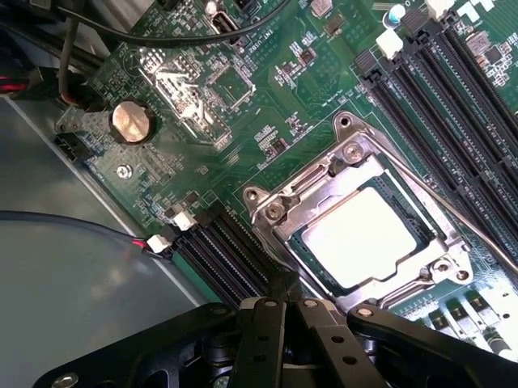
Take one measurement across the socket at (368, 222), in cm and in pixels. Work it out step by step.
Physical span ≈ 7.0 cm
Edge pixels: (302, 272), (418, 186)
Apparent span = √((418 - 302)² + (272 - 186)²) = 144 px
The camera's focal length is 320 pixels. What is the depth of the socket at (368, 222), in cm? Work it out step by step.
Distance = focal length · physical span / apparent span = 320 · 7.0 / 144 = 15.6 cm
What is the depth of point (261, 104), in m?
0.149
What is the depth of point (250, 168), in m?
0.159
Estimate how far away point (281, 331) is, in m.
0.094
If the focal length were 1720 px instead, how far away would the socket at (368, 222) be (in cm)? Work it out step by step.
Distance = focal length · physical span / apparent span = 1720 · 7.0 / 144 = 83.6 cm
